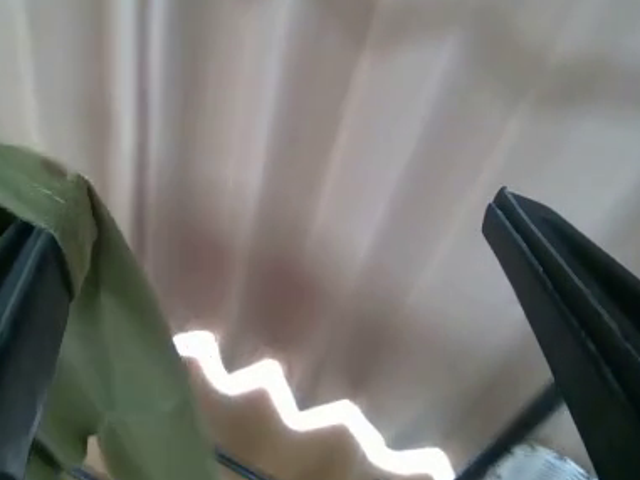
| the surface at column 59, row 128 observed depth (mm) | 737 |
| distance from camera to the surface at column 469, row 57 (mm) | 550 |
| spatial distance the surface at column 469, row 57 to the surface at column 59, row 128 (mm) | 547 |
